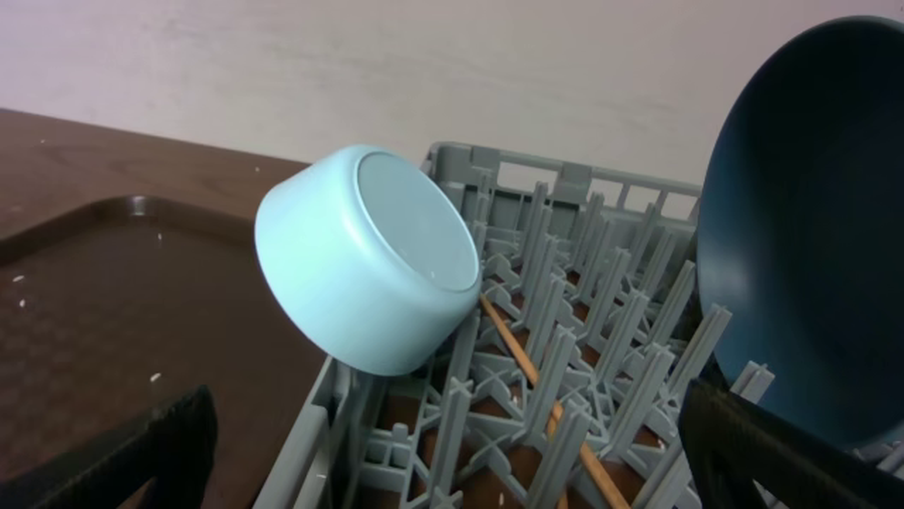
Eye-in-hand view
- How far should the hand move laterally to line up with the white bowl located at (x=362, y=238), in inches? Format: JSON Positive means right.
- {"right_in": -1.3}
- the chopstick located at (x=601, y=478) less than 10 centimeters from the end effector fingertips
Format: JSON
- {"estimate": false}
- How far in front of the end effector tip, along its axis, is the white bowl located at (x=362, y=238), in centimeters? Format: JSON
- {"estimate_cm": 9.6}
